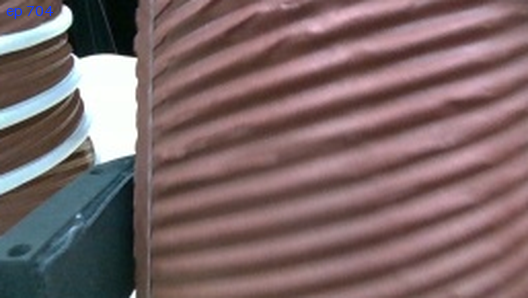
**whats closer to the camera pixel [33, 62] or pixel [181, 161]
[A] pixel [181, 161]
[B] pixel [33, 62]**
A

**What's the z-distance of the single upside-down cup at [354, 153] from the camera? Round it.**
2 inches

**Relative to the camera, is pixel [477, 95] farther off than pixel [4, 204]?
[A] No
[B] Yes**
A

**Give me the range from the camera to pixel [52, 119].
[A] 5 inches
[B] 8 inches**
A

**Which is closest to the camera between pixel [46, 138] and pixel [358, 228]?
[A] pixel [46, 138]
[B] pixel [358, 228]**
B

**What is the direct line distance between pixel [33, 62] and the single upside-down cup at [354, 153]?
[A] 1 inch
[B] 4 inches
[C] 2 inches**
B

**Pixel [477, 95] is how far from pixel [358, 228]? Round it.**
1 inch

